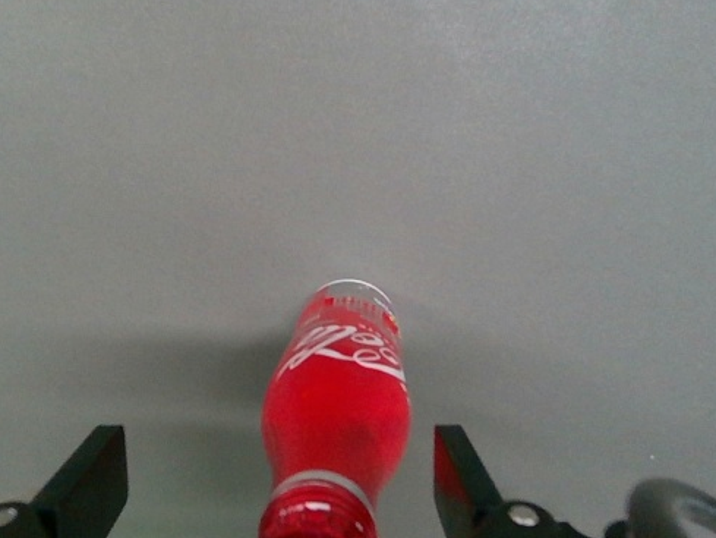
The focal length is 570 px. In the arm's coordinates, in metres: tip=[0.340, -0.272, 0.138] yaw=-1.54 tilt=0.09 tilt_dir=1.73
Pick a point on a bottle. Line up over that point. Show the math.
Bottle: at (337, 392)
Spot straight below the gripper: (272, 439)
Gap right in the image ≈ 0.017 m
Gap up in the image ≈ 0.010 m
Image right, in the arm's axes = (cos(yaw), sin(yaw)) = (cos(-1.54), sin(-1.54)) = (0.031, -1.000)
Image up, in the arm's axes = (-sin(yaw), cos(yaw)) = (1.000, 0.031)
Move = gap right × image right + gap up × image up = 0.017 × (0.031, -1.000) + 0.010 × (1.000, 0.031) = (0.011, -0.017) m
Target = tip + move = (0.340, -0.272) + (0.011, -0.017) = (0.351, -0.289) m
Distance to move = √(0.011² + (-0.017)²) = 0.02025 m
Lined up already (within 0.02 m)? 0.02025 ≥ 0.02, so no
